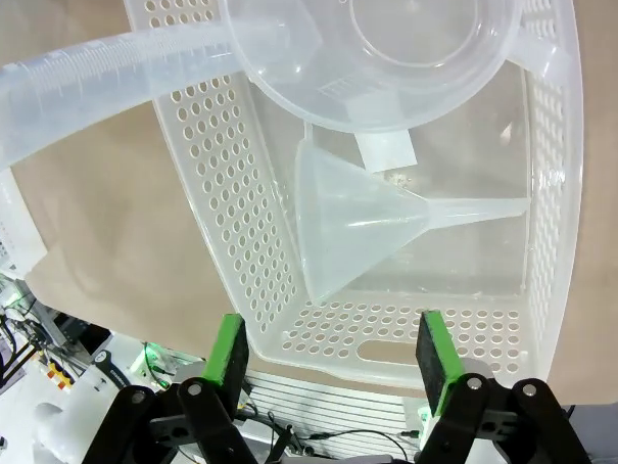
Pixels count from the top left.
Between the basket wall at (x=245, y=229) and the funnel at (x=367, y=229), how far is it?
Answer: About 8.9 centimeters.
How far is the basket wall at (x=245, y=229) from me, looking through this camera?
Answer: About 25.9 centimeters.
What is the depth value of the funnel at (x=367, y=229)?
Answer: About 27.3 centimeters.
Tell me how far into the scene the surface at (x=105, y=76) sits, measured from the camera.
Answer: About 11.1 centimeters.
